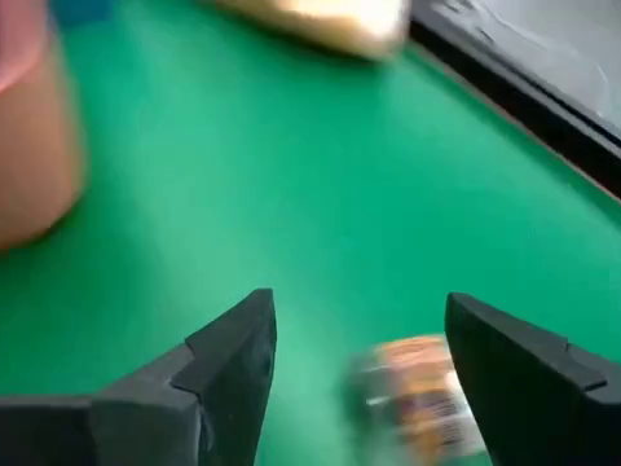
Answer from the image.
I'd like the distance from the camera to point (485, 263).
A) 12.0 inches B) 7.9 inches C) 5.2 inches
B

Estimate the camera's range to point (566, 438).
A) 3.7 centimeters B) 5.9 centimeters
B

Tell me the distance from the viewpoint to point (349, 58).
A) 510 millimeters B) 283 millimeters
B

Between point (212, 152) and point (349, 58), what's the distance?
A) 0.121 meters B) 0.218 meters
A

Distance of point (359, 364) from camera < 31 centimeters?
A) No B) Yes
B

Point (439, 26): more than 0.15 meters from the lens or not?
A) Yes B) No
A

